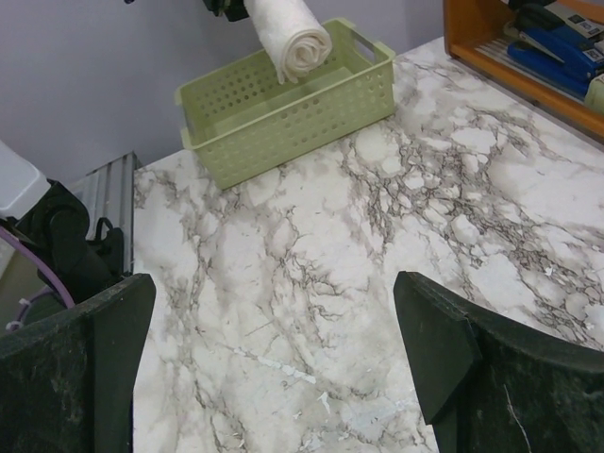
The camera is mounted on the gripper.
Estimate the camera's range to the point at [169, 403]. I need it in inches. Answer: about 14.7 inches
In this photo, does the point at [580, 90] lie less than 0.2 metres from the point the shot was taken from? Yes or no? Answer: no
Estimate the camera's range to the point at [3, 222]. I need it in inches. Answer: about 15.4 inches
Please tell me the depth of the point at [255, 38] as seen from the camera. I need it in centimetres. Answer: about 64.8 centimetres
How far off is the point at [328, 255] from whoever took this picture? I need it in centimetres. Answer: about 44.0 centimetres
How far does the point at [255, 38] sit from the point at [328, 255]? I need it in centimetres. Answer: about 40.3 centimetres
